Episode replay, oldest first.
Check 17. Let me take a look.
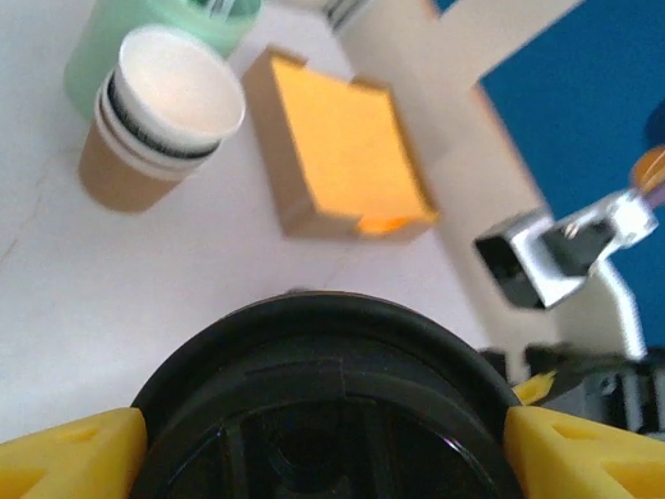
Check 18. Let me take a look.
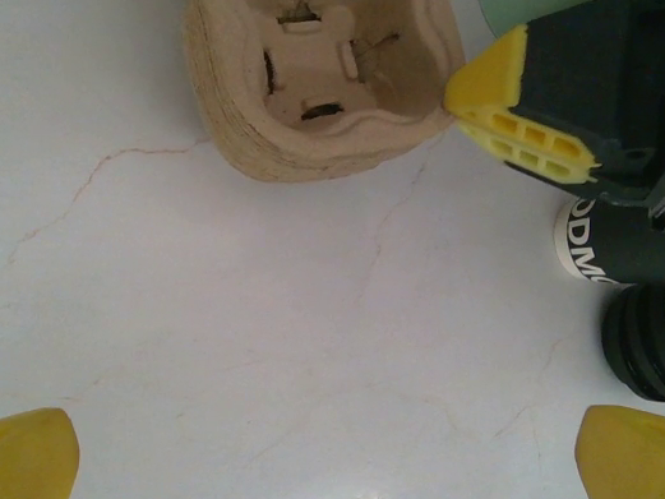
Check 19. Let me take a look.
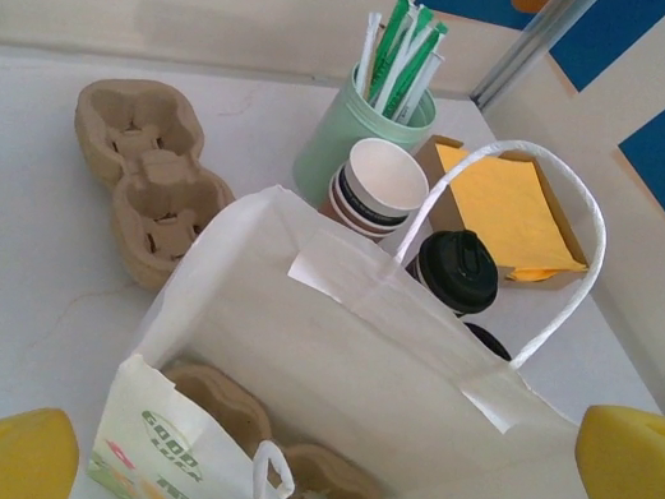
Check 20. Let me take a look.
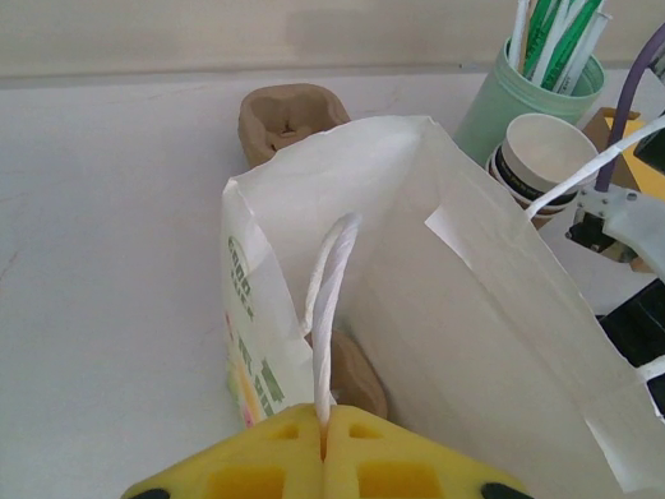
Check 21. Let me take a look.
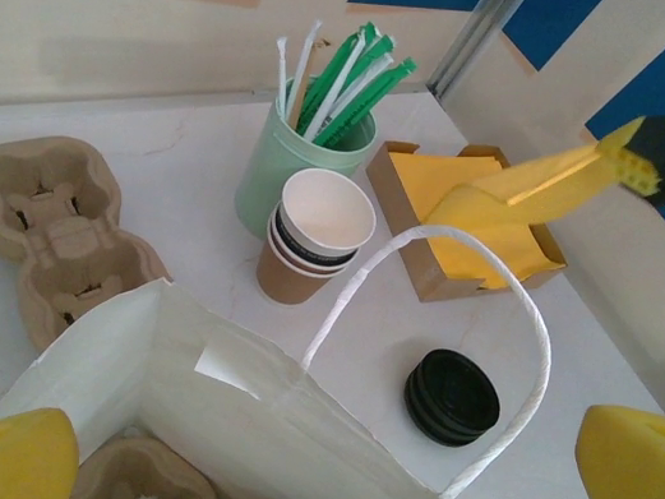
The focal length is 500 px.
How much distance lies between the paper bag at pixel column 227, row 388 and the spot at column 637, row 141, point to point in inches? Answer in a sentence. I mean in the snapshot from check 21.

Measured point to point, the paper bag at pixel column 227, row 388 and the spot at column 637, row 141 are 14.5 inches apart.

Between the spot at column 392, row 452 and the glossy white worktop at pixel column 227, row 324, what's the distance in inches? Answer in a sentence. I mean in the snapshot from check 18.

The direct distance between the spot at column 392, row 452 and the glossy white worktop at pixel column 227, row 324 works out to 5.0 inches.

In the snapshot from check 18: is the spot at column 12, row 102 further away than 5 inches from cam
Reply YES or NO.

YES

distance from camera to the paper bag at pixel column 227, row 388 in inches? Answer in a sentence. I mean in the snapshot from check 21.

In camera coordinates, the paper bag at pixel column 227, row 388 has a depth of 9.9 inches.

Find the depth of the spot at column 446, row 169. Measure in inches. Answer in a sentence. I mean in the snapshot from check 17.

The distance between the lens and the spot at column 446, row 169 is 29.6 inches.

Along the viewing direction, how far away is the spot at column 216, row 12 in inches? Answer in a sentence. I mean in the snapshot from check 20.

The spot at column 216, row 12 is at a depth of 23.1 inches.

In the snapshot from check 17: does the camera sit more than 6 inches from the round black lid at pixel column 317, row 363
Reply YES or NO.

NO

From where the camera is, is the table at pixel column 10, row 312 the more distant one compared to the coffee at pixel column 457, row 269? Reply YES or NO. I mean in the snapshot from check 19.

NO

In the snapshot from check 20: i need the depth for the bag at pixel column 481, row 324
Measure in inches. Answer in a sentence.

The camera sees the bag at pixel column 481, row 324 at a depth of 10.4 inches.

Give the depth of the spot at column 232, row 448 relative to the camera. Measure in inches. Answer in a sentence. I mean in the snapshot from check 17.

As far as I can tell, the spot at column 232, row 448 is 3.2 inches from the camera.

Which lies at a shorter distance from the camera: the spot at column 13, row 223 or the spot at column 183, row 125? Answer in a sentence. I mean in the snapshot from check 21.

Depth-wise, of the spot at column 13, row 223 and the spot at column 183, row 125, the nearer is the spot at column 13, row 223.

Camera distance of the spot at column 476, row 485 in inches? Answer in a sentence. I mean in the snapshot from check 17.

The spot at column 476, row 485 lies at roughly 3.2 inches from the camera.

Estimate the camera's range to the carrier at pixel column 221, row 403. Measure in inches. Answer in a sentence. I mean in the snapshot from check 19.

The picture puts the carrier at pixel column 221, row 403 at a depth of 15.5 inches.

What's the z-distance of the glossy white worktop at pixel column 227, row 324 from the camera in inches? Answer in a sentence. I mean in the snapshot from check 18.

The camera sees the glossy white worktop at pixel column 227, row 324 at a depth of 10.1 inches.

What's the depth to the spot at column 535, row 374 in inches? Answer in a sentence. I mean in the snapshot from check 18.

The z-distance from the camera to the spot at column 535, row 374 is 14.1 inches.

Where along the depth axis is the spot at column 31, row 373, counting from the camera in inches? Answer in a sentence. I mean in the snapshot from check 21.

The spot at column 31, row 373 has a depth from the camera of 6.6 inches.

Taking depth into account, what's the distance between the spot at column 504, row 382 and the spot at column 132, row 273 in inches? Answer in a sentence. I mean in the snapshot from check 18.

The distance from the spot at column 504, row 382 to the spot at column 132, row 273 is 9.8 inches.

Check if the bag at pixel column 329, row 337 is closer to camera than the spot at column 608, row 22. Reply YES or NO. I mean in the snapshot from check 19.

YES

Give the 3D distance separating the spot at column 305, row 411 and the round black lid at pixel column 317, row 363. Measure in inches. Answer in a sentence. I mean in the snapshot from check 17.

Between the spot at column 305, row 411 and the round black lid at pixel column 317, row 363, the distance is 0.3 inches.

